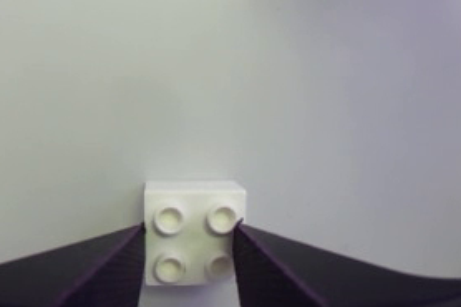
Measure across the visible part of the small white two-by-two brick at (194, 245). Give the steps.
Actual size ≈ 3.6 cm
Opposite edges: (194, 181), (194, 286)
Size in the image = 286 − 181 = 105 px
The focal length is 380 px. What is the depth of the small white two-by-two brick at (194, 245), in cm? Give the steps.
Distance from the camera = focal length × actual size ÷ size in the image = 380 × 3.6 ÷ 105 = 13.0 cm
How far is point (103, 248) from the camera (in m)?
0.083
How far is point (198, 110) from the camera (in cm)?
13.1
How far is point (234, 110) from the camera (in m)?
0.132
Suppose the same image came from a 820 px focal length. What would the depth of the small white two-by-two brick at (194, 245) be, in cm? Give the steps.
Distance from the camera = focal length × actual size ÷ size in the image = 820 × 3.6 ÷ 105 = 28.1 cm
